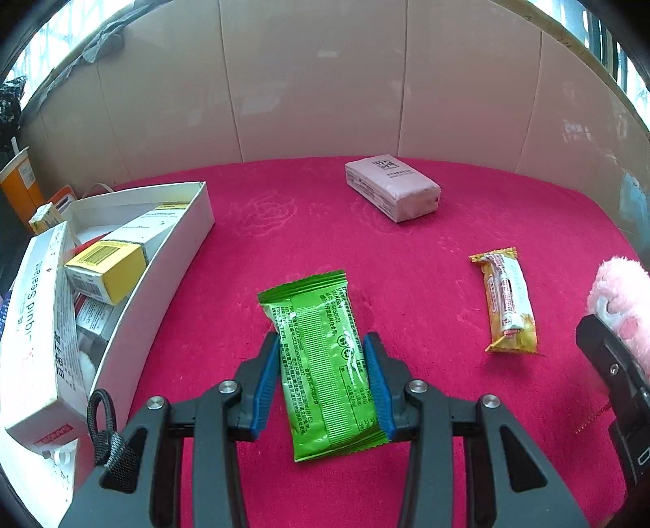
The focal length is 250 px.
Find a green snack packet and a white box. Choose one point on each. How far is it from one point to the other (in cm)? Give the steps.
Green snack packet: pixel (332, 415), depth ≈ 9.1 cm
White box: pixel (400, 191), depth ≈ 16.7 cm
Gap across the image ≈ 12.8 cm
Depth gap = 16.7 - 9.1 = 7.6 cm
Straight-line distance = √(gap across the image² + depth gap²) = √(12.8² + 7.6²) = 14.9 cm
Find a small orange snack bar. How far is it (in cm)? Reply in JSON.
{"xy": [506, 292], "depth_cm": 11.2}
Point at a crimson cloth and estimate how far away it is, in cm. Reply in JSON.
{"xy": [289, 219], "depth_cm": 19.3}
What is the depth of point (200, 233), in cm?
17.3
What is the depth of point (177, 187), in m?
0.172
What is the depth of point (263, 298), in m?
0.123
